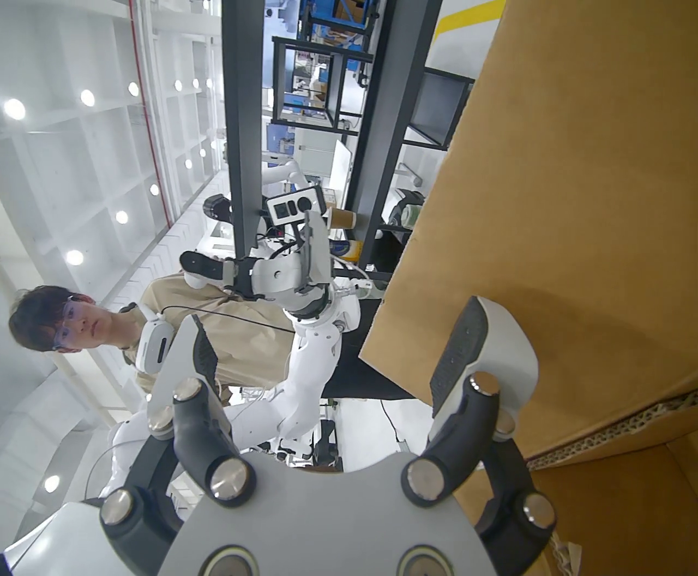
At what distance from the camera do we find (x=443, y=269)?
0.116 metres

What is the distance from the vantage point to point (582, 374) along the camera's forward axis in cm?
10.0

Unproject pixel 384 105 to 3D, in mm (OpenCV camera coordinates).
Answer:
(95, -426, 588)

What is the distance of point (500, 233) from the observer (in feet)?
0.315

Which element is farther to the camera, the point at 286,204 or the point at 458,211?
the point at 286,204

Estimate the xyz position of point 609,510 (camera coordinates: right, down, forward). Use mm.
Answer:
(164, 135, 143)

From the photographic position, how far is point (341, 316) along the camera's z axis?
390 mm

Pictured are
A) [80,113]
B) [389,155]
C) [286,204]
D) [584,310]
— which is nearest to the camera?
[584,310]

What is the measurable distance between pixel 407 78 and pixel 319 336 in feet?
1.632

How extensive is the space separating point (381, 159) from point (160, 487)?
2.054 ft

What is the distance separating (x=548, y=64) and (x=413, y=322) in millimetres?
109

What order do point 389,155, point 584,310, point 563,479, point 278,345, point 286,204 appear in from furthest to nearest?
point 278,345, point 389,155, point 286,204, point 563,479, point 584,310

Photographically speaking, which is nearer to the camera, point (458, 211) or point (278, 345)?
point (458, 211)

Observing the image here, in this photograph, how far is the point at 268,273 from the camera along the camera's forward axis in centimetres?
27.5

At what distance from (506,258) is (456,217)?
24 mm

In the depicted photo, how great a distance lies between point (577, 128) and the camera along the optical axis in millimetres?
69

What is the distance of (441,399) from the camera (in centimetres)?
8.1

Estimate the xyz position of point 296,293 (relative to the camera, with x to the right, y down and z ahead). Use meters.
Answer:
(-0.048, 0.006, 0.274)

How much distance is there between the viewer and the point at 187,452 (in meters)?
0.065

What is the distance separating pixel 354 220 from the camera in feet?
2.590

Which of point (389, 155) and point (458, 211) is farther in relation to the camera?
point (389, 155)

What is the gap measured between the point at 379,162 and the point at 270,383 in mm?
716

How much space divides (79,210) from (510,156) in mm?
4893
